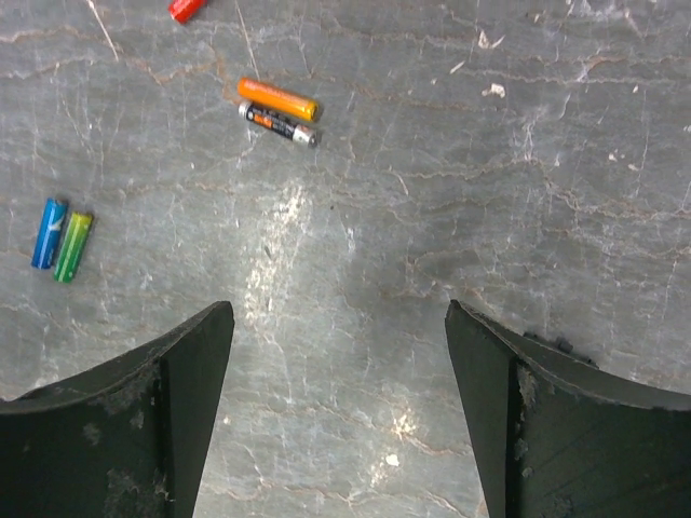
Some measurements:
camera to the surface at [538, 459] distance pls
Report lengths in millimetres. 82 mm
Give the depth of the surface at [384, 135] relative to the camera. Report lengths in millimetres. 220 mm
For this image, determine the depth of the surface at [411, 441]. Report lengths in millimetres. 230 mm
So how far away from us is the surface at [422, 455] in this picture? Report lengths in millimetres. 230 mm
